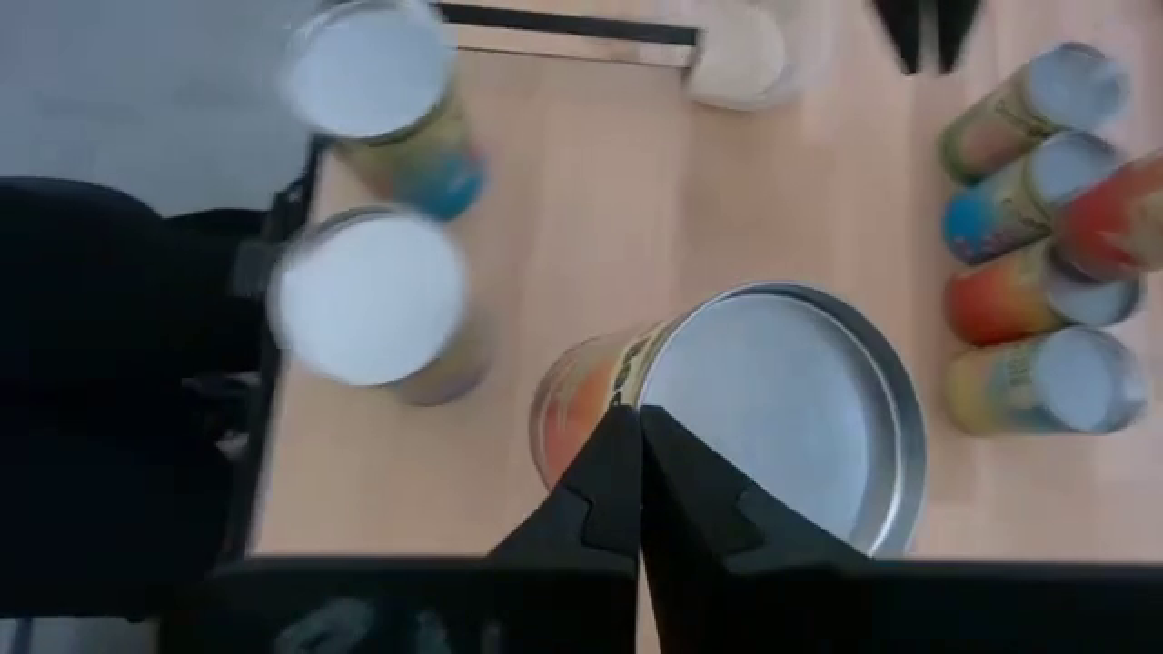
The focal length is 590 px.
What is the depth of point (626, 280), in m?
0.314
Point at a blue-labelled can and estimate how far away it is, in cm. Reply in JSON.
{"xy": [1003, 211], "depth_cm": 42.1}
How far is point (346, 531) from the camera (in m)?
0.283
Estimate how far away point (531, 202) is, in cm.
32.2
